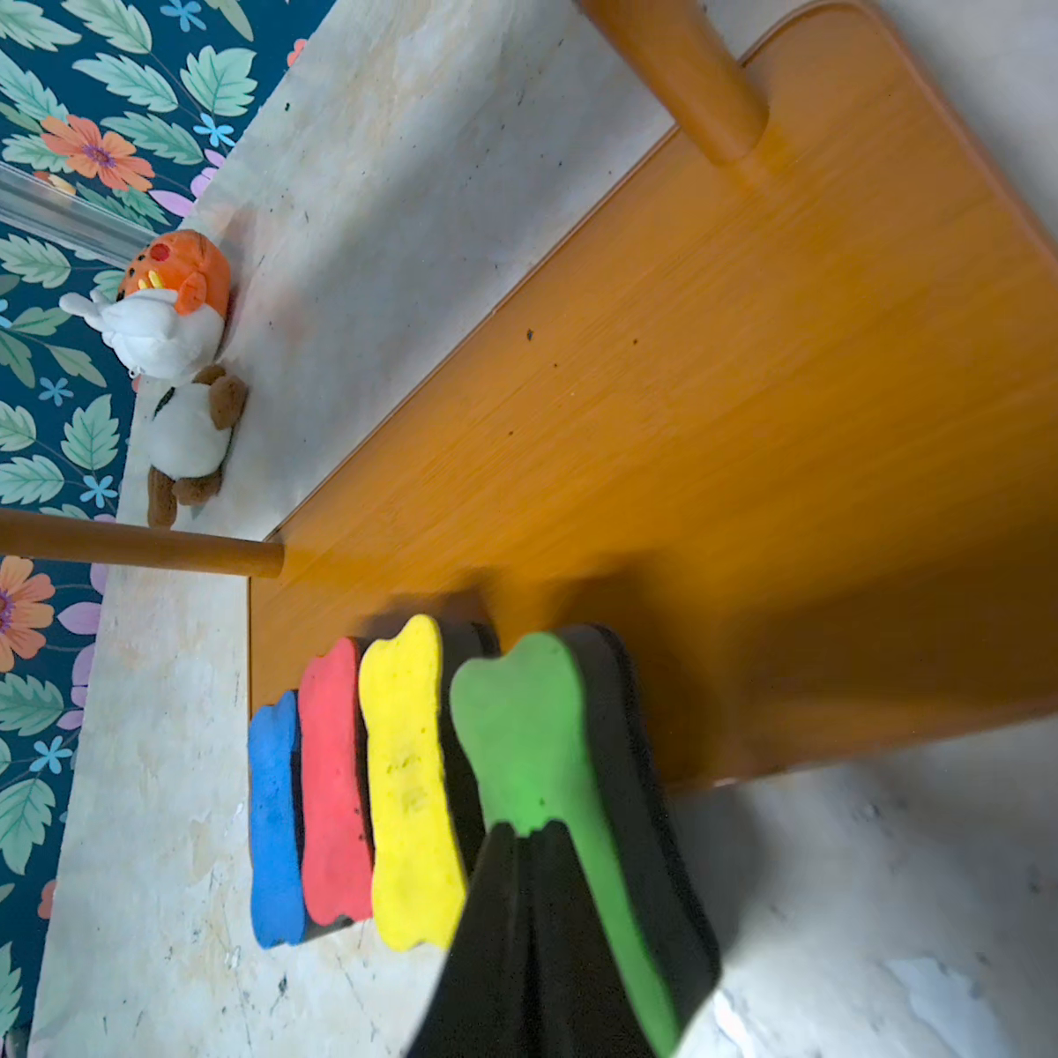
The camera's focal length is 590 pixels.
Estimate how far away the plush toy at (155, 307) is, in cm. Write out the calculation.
Real size ≈ 9.2 cm
Edges: (115, 351), (214, 245)
Apparent size = √((214 − 115)² + (351 − 245)²) = 145 px
Distance from the camera = focal length × real size ÷ apparent size = 590 × 9.2 ÷ 145 = 37.4 cm
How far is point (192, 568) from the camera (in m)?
0.247
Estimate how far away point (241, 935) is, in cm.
26.2
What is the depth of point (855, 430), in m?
0.109
